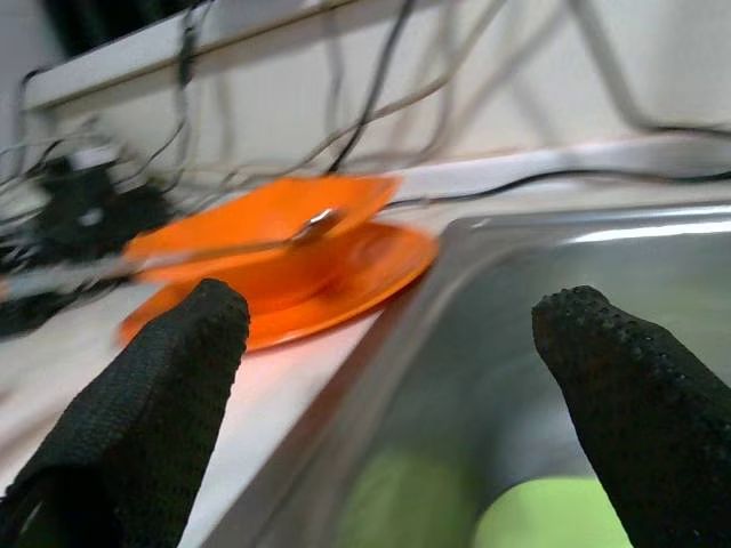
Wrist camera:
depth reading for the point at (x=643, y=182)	37.8 cm
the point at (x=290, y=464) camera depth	19.1 cm
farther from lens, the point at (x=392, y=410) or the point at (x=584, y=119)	the point at (x=584, y=119)
